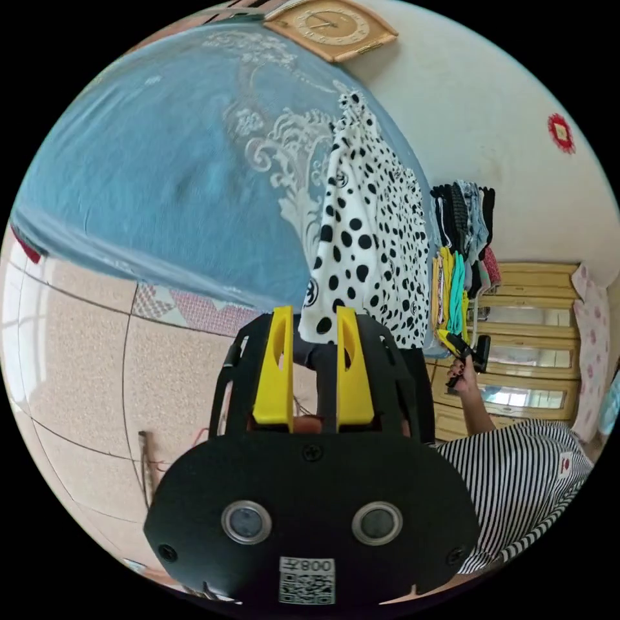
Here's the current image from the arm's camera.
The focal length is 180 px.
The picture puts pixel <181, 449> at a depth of 70cm.
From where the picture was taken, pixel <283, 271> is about 25cm away.
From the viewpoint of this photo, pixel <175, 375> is 73cm away.
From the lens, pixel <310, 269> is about 27cm away.
